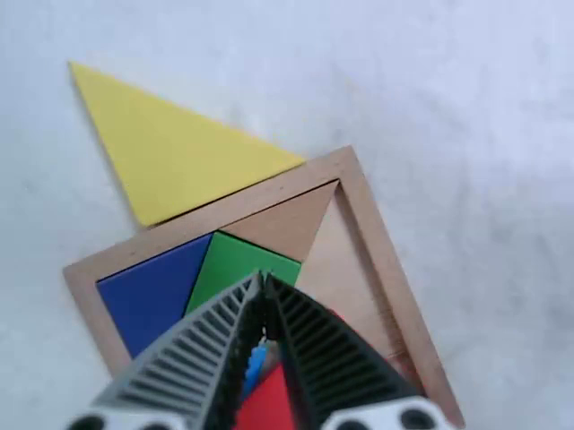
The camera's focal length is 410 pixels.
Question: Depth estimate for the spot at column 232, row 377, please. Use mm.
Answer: 94

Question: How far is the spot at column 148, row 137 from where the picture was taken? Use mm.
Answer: 147

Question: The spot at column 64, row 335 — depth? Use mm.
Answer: 157

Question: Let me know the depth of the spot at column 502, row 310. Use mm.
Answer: 155

